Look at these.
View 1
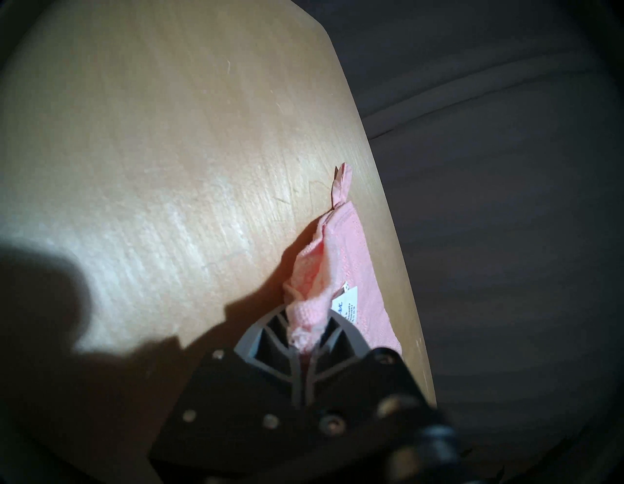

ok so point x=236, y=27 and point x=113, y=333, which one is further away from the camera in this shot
Point x=236, y=27
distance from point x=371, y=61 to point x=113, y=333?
About 0.965 m
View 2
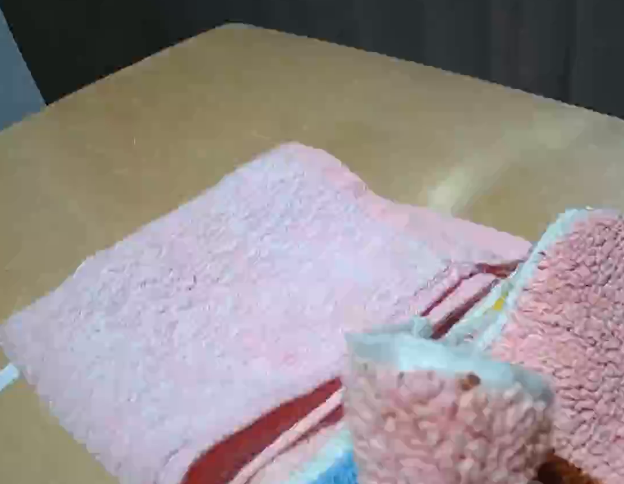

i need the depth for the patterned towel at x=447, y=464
About 0.083 m
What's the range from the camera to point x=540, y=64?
About 1.002 m
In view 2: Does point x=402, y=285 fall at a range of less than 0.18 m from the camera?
No
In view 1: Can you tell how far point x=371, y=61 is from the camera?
About 0.733 m
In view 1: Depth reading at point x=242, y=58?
About 0.139 m
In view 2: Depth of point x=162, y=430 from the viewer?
About 0.182 m
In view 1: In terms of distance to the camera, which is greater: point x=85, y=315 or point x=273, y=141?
Point x=273, y=141
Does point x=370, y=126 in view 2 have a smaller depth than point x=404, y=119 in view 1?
Yes
